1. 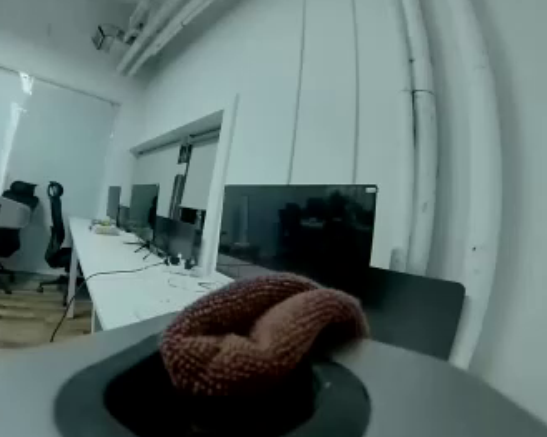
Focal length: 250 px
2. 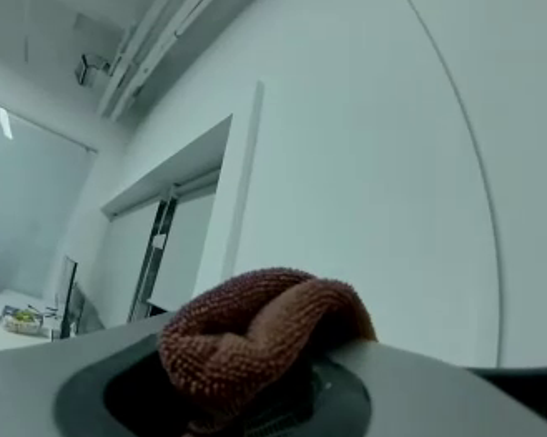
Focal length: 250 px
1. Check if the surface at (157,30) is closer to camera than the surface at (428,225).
no
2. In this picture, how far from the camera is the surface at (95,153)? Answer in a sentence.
I'd estimate 2.16m.
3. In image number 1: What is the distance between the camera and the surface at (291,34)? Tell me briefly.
Maybe 1.19m.
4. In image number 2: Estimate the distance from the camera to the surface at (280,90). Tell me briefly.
Looks like 0.66m.
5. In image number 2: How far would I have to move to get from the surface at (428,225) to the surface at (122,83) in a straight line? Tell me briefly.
About 2.61m apart.
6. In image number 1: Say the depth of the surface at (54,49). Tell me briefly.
1.94m, roughly.
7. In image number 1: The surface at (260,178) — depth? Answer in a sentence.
It's about 1.24m away.
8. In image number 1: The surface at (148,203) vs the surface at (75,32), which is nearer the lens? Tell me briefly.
The surface at (148,203), it seems.
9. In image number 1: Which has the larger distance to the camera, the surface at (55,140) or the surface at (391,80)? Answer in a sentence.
The surface at (55,140) is the farther one.
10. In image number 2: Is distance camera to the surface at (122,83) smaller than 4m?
yes
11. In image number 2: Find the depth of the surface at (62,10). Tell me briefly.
Estimated at 1.68m.
